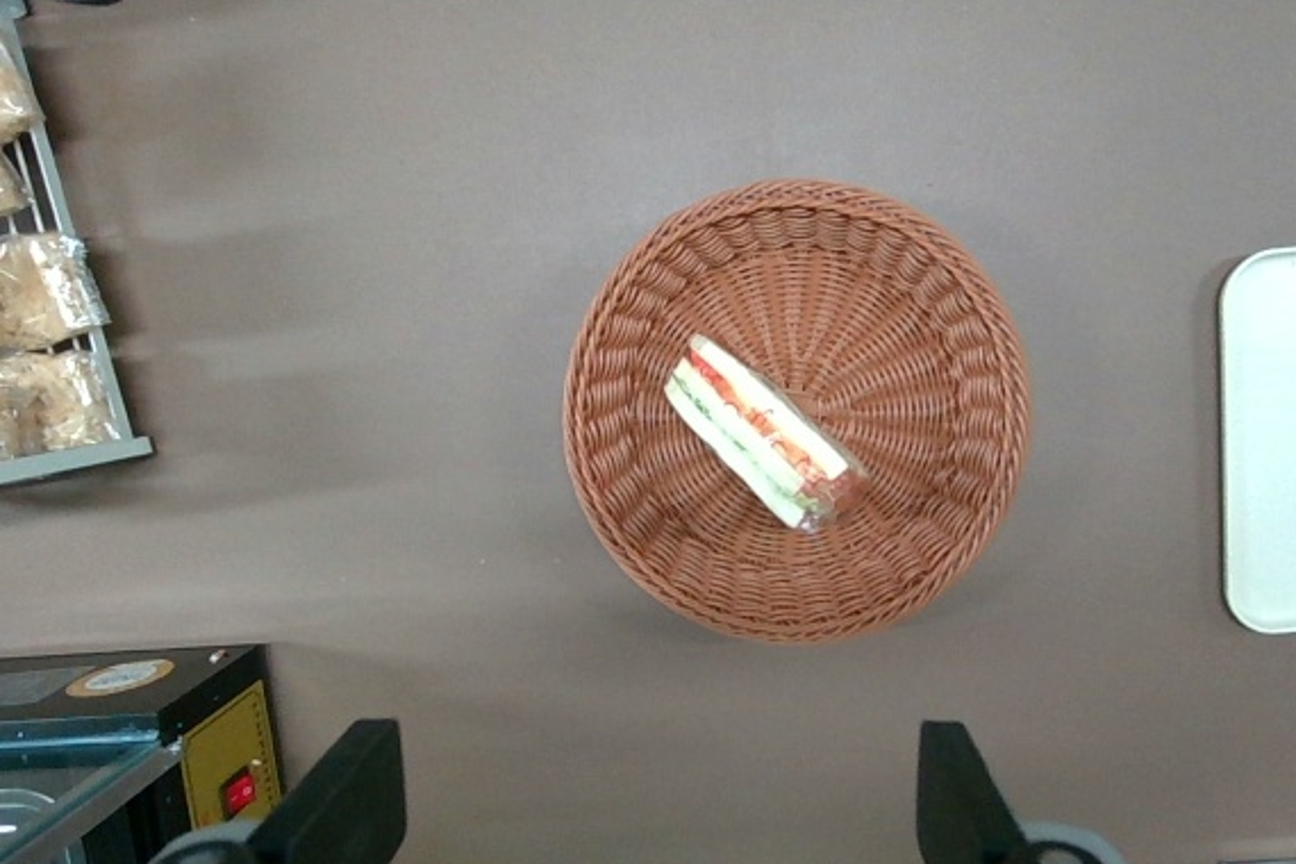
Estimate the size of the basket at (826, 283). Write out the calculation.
True size ≈ 29.1 cm
Edges: (693, 619), (900, 206)
Apparent size = √((900 - 693)² + (619 - 206)²) = 462 px
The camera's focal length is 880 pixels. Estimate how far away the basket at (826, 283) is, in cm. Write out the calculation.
Distance = focal length × true size / apparent size = 880 × 29.1 / 462 = 55.4 cm
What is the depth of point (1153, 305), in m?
0.59
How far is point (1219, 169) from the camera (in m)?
0.58
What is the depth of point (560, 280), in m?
0.60
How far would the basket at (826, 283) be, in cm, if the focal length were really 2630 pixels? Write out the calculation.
Distance = focal length × true size / apparent size = 2630 × 29.1 / 462 = 165.7 cm
